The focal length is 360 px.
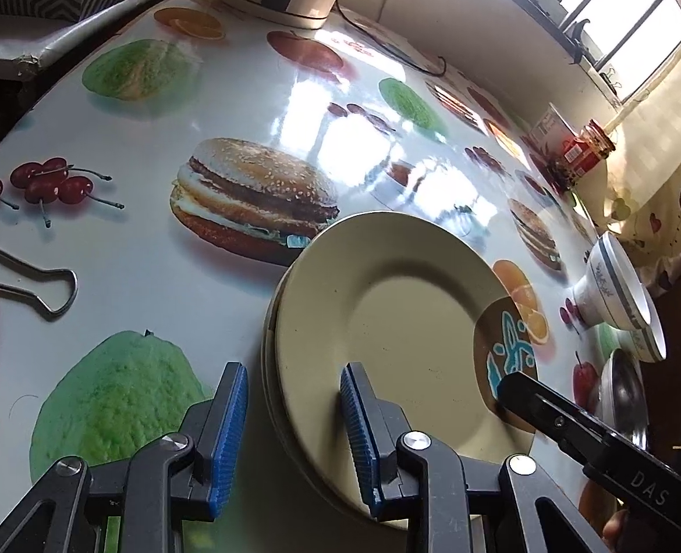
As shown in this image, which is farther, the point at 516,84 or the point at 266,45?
the point at 516,84

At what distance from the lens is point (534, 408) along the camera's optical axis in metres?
0.146

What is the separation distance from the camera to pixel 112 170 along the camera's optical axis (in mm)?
149

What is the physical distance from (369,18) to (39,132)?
2.026ft

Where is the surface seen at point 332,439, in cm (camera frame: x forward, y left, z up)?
(11.2, 0.2, -5.5)

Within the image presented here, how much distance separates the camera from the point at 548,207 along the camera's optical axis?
431 mm

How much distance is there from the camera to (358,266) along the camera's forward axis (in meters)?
0.152

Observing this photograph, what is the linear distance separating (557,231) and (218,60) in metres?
0.429

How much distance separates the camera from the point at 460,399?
153mm

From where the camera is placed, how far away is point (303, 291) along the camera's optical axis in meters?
0.131

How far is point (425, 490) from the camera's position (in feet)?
0.207

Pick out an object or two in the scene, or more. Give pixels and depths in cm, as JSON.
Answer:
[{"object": "fruit-print desk", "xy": [154, 299], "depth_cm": 13.3}]

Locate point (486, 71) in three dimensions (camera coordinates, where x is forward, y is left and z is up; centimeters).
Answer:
(61.2, -31.6, 41.9)

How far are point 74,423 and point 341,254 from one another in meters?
0.125

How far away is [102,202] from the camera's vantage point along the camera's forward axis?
0.457ft

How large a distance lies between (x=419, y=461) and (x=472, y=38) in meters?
0.747

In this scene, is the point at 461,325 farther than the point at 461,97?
No

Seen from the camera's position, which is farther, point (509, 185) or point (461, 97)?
point (461, 97)
